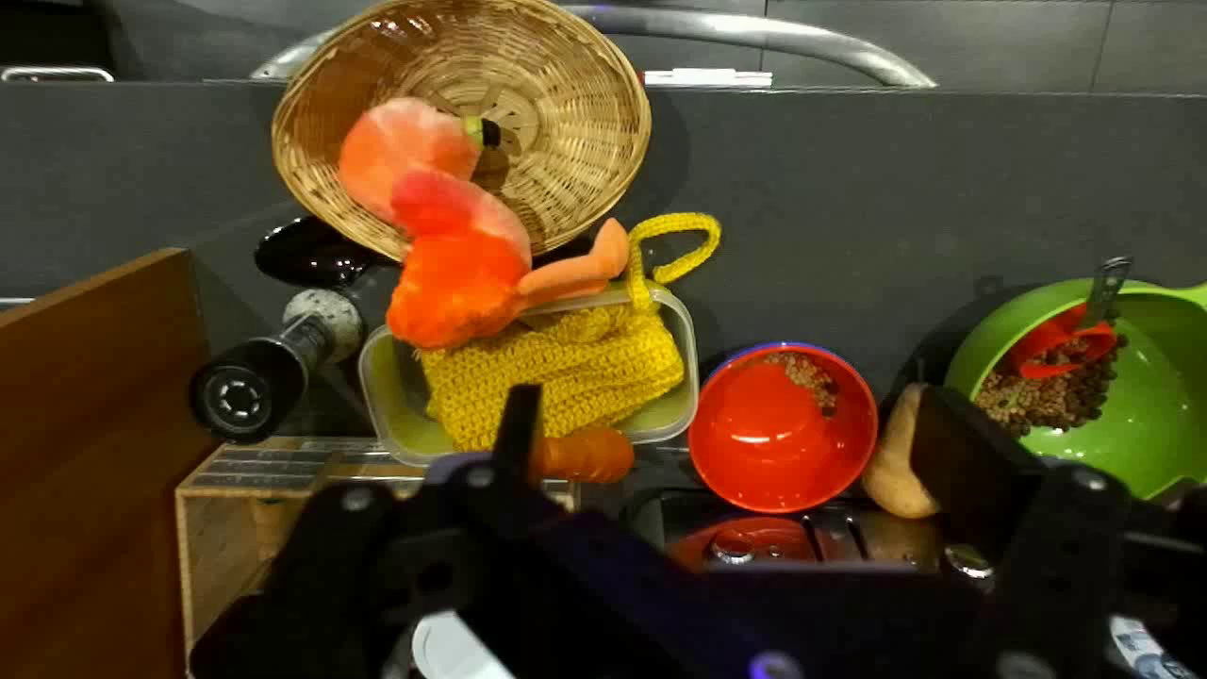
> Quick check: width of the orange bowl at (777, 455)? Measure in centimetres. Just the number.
13.7
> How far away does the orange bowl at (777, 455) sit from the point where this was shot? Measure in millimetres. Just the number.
563
